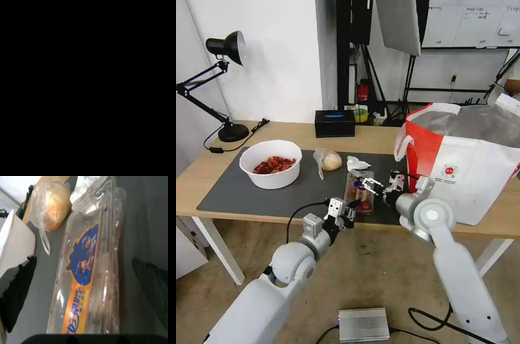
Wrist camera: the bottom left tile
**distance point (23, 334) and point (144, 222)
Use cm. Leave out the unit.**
29.5

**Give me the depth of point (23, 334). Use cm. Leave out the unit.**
25.4

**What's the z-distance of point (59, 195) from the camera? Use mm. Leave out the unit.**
268

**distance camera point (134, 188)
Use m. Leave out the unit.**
0.178

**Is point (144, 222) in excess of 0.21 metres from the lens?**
No.

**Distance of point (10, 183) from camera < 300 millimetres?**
No.

